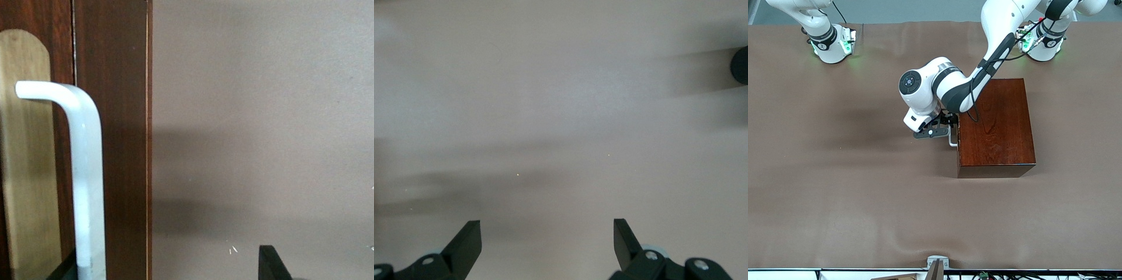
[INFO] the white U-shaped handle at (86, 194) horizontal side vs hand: left
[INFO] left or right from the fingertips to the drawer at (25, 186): left
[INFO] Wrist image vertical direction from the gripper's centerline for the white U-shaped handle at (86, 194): up
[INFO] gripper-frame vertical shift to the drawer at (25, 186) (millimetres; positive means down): -51
